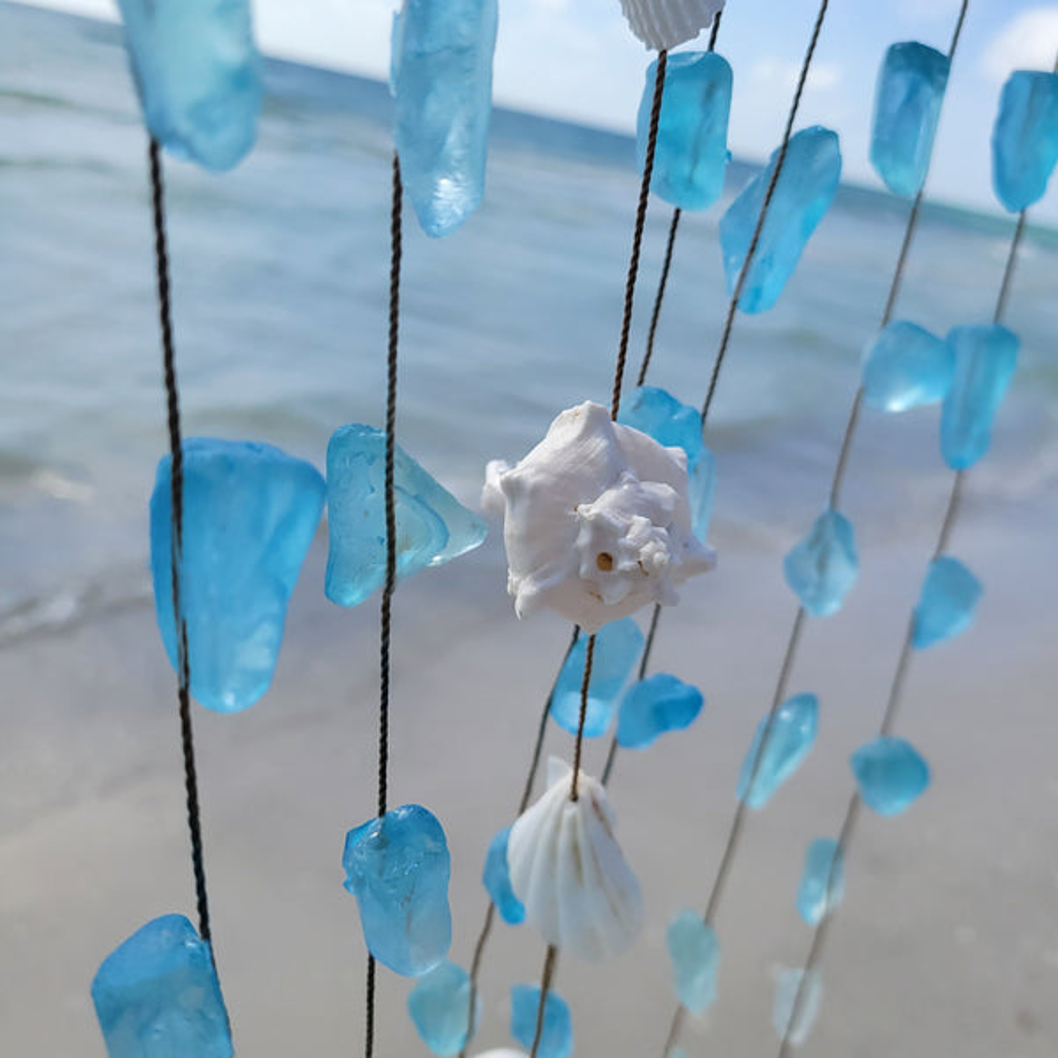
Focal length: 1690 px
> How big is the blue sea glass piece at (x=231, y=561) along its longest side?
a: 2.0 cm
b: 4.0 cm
b
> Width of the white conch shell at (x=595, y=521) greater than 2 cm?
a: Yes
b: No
a
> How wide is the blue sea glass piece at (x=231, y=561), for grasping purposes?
2.2 cm.
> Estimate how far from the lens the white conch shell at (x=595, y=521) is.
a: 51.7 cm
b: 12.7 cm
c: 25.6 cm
c
